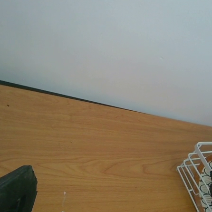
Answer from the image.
Prompt: In this image, which is closer: the point at 116,6 or the point at 58,199?
Response: the point at 58,199

Prompt: Which of the point at 143,116 and the point at 100,18 is the camera farther from?
Response: the point at 143,116

Prompt: Depth reading at the point at 177,90?
Response: 58.0 cm

Prompt: Say whether the point at 57,155 is located less than 20 cm from the camera that shot this.
Response: nope

Prompt: Need depth of the point at 36,92 from the camera.
Response: 48.7 cm

Prompt: Could you tell me how far apart the point at 36,92 and the point at 57,155 really are?
Response: 18.6 cm

